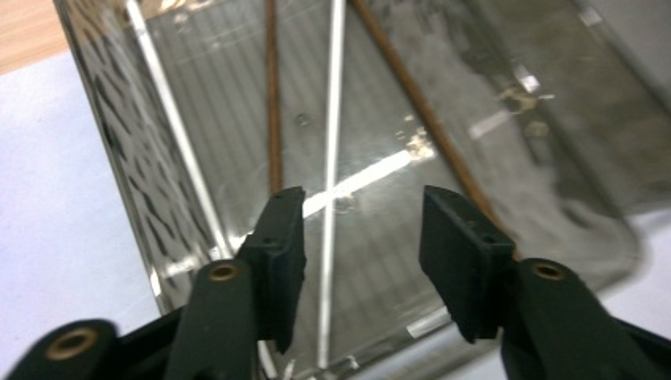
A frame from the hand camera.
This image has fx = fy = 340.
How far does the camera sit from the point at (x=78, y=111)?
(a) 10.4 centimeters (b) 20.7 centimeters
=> b
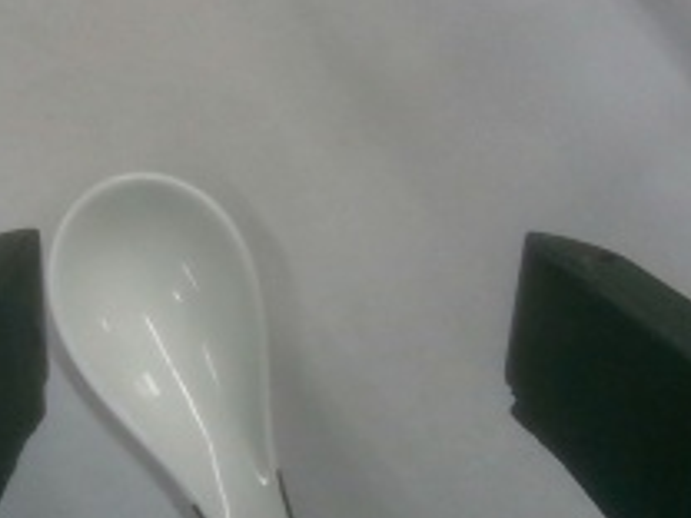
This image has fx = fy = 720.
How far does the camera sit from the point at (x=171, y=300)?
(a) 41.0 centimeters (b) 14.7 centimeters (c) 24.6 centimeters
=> b
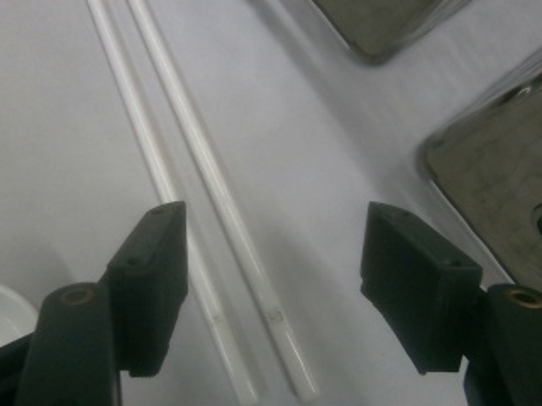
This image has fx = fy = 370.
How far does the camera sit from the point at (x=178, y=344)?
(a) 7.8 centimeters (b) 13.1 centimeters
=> b
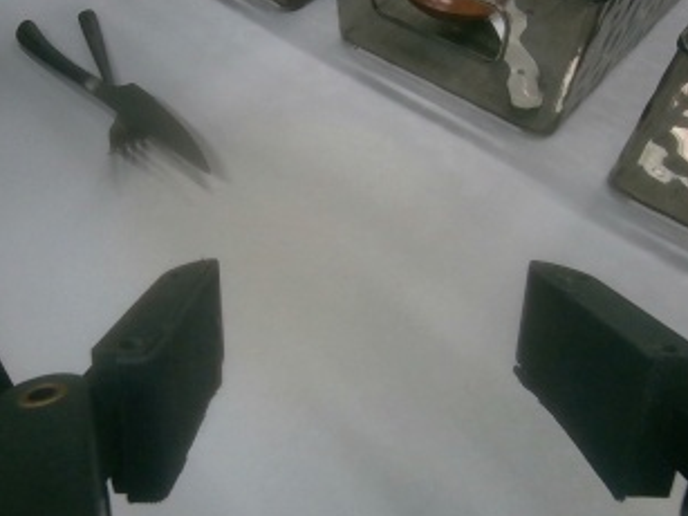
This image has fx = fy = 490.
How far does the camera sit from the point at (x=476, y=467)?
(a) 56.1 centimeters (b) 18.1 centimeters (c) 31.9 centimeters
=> b
